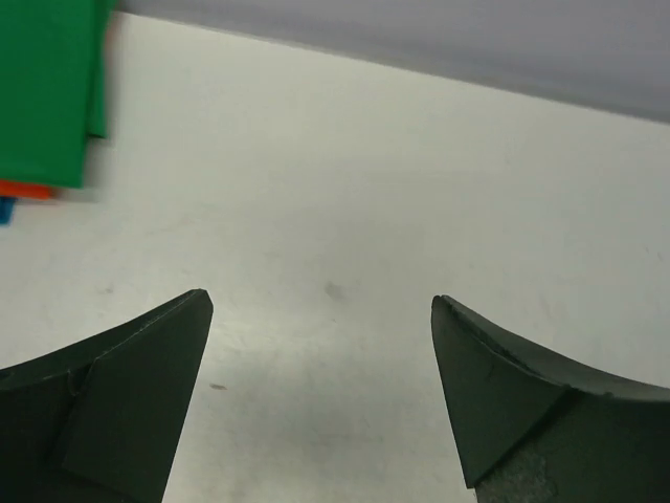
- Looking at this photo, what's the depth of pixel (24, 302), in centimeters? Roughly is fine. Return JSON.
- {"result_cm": 33}
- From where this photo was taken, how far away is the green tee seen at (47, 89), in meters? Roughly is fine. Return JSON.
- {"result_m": 0.34}
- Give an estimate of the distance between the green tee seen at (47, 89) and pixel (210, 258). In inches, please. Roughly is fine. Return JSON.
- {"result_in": 8}
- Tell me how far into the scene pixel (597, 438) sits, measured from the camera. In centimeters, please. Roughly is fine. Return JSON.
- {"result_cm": 6}
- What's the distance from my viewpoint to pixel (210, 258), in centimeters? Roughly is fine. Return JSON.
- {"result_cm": 37}
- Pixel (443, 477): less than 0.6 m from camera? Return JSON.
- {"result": true}
